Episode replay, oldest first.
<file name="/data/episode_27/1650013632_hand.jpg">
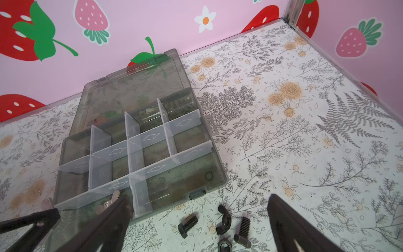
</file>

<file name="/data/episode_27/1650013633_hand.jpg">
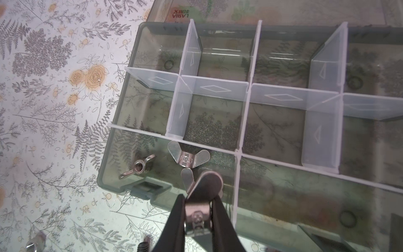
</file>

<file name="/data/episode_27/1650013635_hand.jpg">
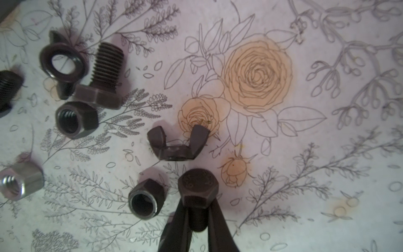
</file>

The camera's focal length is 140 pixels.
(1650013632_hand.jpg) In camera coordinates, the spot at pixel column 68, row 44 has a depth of 0.361 m.
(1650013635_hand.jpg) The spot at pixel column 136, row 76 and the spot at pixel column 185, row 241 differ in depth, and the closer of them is the spot at pixel column 185, row 241.
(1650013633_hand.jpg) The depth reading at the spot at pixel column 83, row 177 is 0.223 m.
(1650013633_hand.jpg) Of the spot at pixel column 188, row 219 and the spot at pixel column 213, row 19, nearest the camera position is the spot at pixel column 188, row 219.
